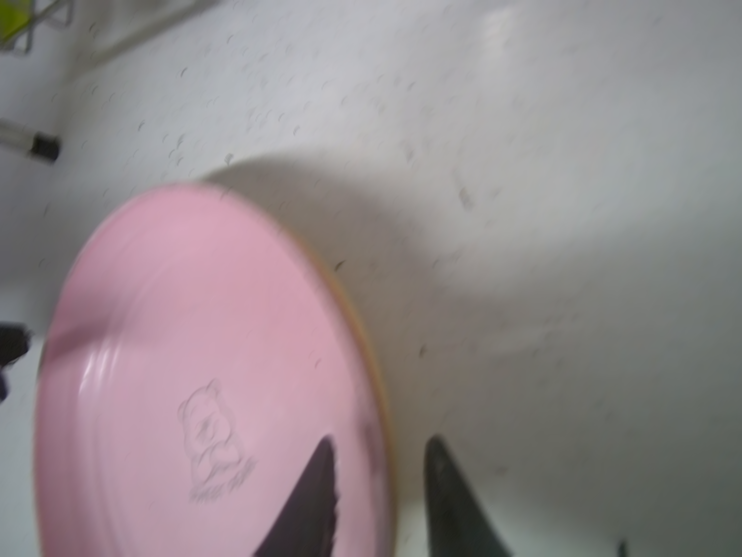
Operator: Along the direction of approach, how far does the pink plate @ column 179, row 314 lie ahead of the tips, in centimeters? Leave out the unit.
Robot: 6
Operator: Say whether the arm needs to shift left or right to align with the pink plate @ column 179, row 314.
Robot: left
